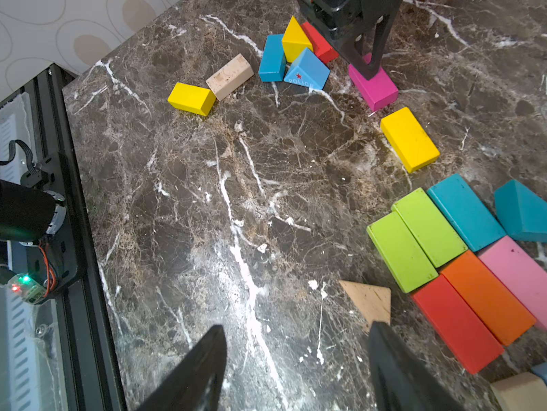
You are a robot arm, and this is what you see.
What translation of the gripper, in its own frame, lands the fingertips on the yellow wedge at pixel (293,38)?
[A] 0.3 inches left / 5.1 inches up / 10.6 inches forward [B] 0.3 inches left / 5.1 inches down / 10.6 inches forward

A

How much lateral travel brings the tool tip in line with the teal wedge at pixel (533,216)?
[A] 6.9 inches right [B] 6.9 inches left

A

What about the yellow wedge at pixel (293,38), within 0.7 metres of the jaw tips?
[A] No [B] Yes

B

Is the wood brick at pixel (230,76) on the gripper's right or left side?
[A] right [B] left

B

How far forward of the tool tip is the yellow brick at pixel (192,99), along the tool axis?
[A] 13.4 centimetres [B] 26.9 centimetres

B

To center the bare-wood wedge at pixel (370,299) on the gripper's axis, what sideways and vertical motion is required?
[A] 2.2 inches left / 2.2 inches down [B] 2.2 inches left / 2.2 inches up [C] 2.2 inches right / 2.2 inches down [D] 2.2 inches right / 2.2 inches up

C

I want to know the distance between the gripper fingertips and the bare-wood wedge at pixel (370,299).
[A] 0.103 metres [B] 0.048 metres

A

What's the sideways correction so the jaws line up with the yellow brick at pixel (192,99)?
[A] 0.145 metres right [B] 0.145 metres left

B

